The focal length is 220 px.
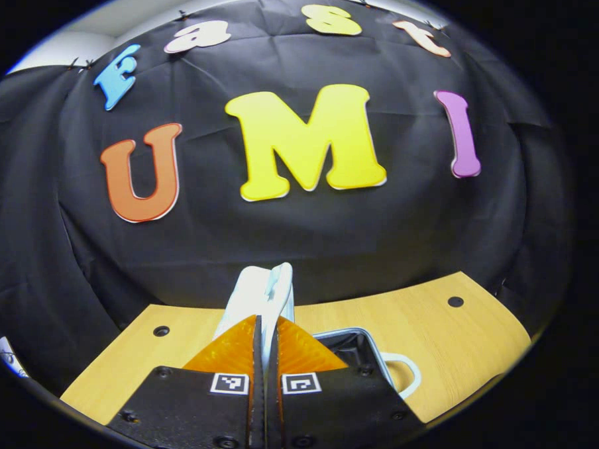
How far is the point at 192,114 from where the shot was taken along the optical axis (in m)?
0.411

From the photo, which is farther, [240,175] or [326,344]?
[240,175]

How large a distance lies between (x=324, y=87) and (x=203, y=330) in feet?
2.439

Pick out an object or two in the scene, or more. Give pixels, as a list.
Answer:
- wooden table (442, 344)

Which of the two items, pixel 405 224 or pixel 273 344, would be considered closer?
pixel 273 344

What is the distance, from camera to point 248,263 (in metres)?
0.493

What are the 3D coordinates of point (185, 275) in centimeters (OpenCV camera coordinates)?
(-30.5, 15.8, 50.0)

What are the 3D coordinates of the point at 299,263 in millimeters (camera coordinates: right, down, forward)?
(2, 104, 495)

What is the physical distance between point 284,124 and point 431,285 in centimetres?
63.4

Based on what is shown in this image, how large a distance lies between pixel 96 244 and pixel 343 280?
2.570ft

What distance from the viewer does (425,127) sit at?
420mm

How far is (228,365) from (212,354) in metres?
0.014

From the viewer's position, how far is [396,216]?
0.471m

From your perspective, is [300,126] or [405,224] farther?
[405,224]

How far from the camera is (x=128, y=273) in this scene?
0.492m

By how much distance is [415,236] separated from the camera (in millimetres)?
491

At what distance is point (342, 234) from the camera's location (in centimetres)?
47.6

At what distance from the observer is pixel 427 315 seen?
16.39 inches
